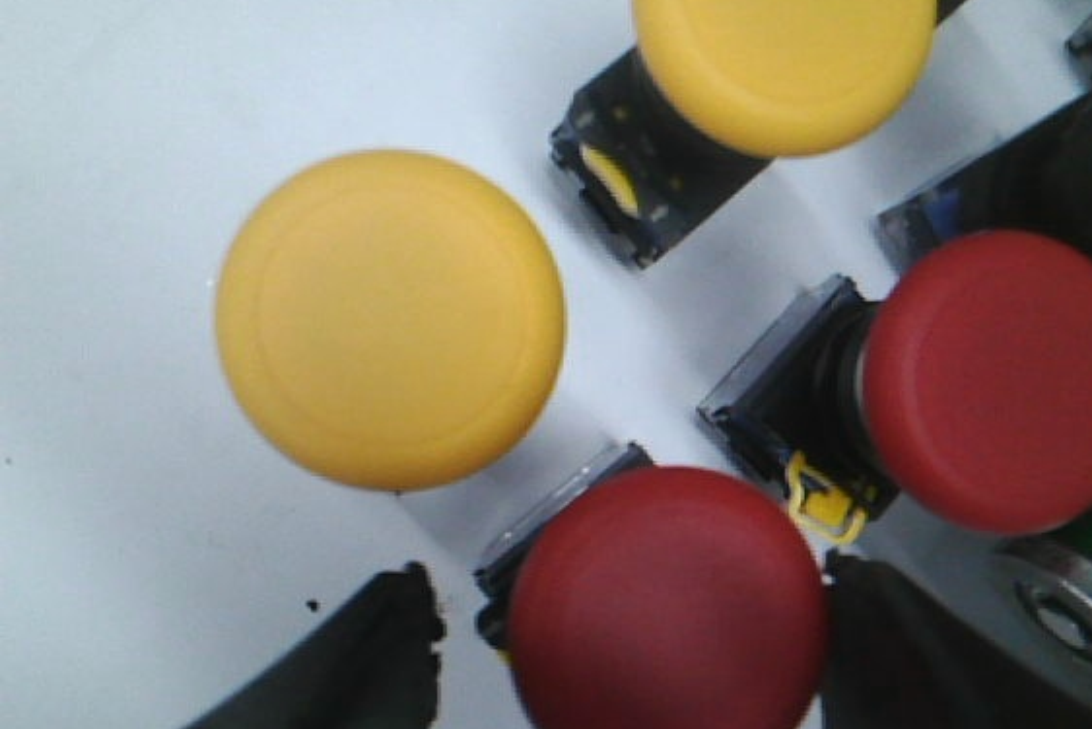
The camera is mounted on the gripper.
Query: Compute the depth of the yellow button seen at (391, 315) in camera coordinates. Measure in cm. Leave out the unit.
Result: 10.5
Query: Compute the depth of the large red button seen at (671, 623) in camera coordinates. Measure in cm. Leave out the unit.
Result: 11.1
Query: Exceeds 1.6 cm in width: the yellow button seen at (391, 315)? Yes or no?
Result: Yes
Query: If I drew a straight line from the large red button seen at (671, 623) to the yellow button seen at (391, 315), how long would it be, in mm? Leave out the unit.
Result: 47
